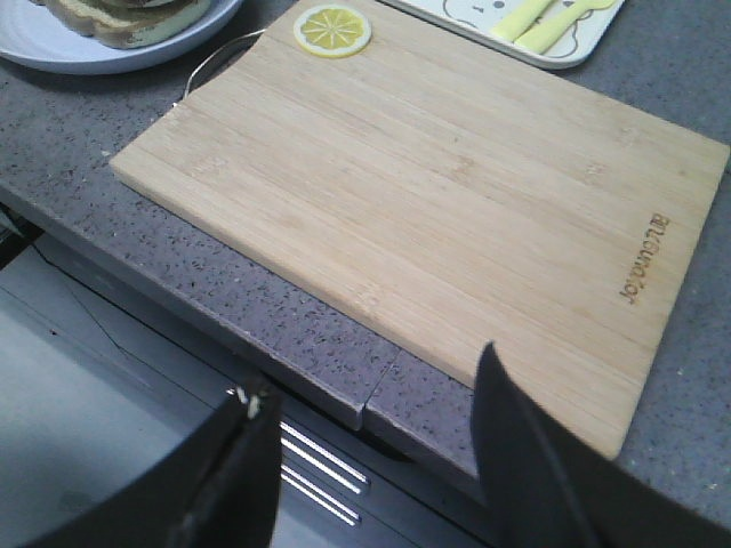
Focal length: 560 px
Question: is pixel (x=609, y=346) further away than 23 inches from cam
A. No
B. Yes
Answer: A.

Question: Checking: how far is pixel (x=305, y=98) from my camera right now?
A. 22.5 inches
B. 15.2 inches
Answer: B.

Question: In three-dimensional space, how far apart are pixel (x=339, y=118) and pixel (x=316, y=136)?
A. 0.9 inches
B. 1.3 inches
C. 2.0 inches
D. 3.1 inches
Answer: A.

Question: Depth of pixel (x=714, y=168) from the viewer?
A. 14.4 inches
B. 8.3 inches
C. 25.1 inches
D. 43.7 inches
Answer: A.

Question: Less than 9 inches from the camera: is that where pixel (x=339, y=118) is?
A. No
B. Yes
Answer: A.

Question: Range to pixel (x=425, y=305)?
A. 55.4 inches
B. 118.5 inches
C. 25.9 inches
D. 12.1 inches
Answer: D.

